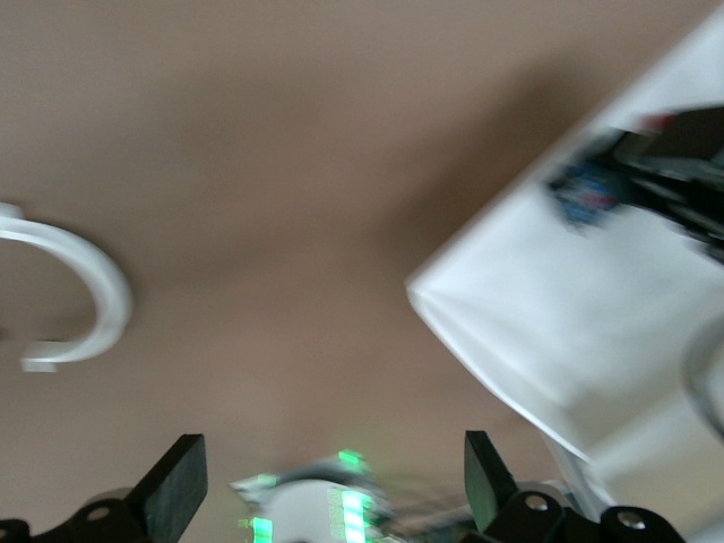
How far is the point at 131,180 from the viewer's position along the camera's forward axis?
1.303ft

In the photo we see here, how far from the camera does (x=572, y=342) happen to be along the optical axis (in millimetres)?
394

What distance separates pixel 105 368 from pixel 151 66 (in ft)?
1.15

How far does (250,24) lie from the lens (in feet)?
1.12

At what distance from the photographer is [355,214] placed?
1.437ft

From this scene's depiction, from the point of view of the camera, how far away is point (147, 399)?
1.796 ft

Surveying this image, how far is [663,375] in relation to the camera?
0.37 meters

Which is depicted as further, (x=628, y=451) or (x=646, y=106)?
(x=628, y=451)

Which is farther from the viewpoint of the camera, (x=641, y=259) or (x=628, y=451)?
(x=641, y=259)

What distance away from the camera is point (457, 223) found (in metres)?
0.46

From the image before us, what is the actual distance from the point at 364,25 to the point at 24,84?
275mm

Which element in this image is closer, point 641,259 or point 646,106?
point 646,106

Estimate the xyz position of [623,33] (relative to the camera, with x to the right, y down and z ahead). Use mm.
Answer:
(221, -208, 371)

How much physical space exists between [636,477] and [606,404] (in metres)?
0.07

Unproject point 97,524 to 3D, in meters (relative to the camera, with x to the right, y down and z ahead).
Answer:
(-0.061, 0.056, 0.099)

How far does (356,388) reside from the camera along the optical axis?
57.4cm

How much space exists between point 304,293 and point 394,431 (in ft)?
0.90

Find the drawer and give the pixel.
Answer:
(532, 339)
